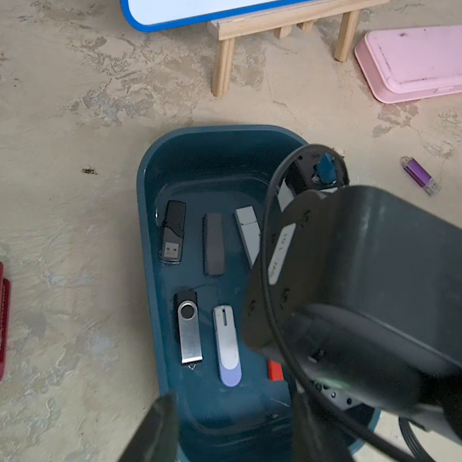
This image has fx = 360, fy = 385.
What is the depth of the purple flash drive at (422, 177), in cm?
40.4
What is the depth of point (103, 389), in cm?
27.4
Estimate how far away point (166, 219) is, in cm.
32.0
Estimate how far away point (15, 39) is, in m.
0.356
